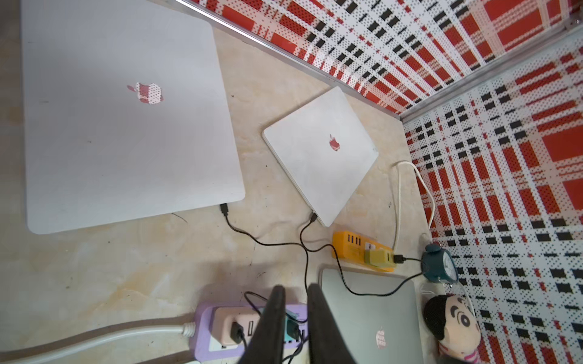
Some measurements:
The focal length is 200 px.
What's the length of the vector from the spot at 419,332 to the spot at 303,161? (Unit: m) around 0.455 m
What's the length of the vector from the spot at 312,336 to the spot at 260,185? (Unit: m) around 0.291 m
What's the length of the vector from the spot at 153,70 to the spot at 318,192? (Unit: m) around 0.321 m
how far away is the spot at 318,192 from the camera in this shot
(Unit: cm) around 40.5 cm
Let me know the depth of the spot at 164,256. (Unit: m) around 0.247 m
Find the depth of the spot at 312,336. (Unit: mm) around 67 mm
